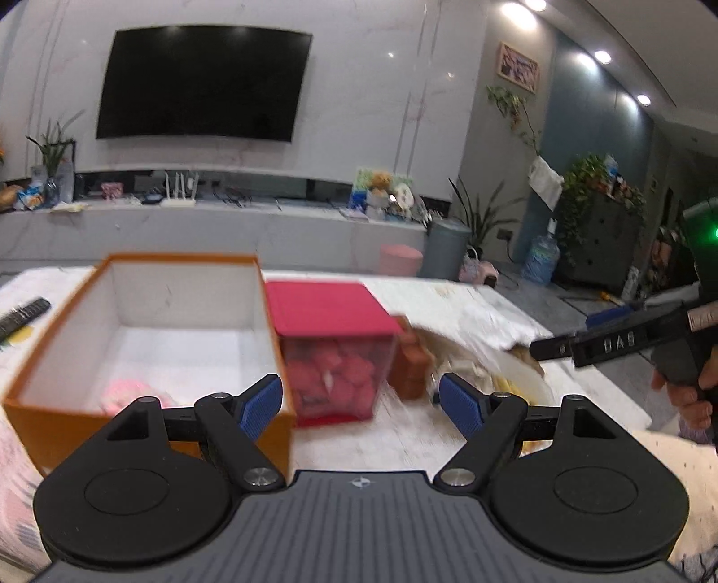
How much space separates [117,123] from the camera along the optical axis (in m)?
1.316

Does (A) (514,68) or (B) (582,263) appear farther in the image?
(B) (582,263)

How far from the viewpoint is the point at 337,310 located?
0.328 m

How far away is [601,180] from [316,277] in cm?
304.3

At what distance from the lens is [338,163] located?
6.362ft

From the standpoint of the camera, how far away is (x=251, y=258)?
430mm

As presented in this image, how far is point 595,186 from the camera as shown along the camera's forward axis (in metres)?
2.355

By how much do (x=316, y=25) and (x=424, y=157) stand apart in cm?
113.2

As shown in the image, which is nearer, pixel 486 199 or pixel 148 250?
pixel 148 250

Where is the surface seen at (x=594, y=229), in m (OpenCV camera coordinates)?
(2.149, -0.651, 2.488)

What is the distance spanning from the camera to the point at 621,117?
2.382 metres

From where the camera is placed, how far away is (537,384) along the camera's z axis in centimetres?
37.0

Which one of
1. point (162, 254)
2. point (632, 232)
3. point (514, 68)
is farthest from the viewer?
point (632, 232)

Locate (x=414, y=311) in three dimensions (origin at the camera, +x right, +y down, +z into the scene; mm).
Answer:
(106, 20, 644)

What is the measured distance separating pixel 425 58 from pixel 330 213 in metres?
1.246

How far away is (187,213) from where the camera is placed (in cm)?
156.9

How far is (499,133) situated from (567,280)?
5.023 ft

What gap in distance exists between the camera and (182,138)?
1.578 m

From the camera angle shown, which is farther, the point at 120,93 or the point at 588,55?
the point at 588,55

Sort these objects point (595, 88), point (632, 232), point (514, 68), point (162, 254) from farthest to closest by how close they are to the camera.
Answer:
1. point (632, 232)
2. point (595, 88)
3. point (514, 68)
4. point (162, 254)

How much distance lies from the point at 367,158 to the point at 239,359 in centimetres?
186.1

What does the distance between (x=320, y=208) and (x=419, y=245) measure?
25.65 inches

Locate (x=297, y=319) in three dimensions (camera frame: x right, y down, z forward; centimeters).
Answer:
(-5.5, 1.7, 29.6)
